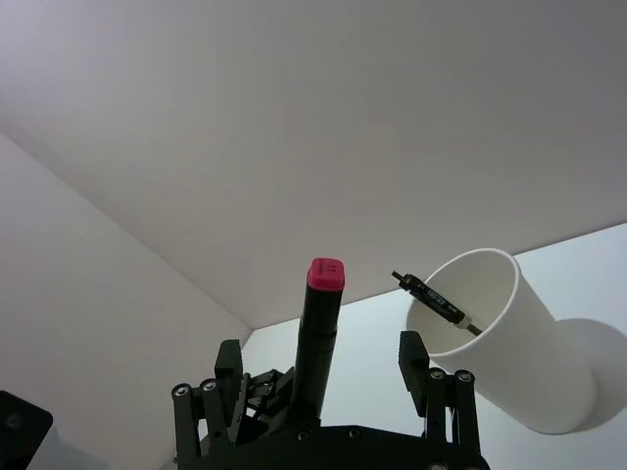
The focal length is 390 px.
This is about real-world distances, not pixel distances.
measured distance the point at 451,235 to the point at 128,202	57 centimeters
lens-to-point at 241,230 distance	62 centimeters
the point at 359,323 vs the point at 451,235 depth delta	14 centimeters
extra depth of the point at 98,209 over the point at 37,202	10 centimeters
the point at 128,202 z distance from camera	71 centimeters
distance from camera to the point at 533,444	28 centimeters
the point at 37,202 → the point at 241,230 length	39 centimeters
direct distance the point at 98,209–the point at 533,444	82 centimeters
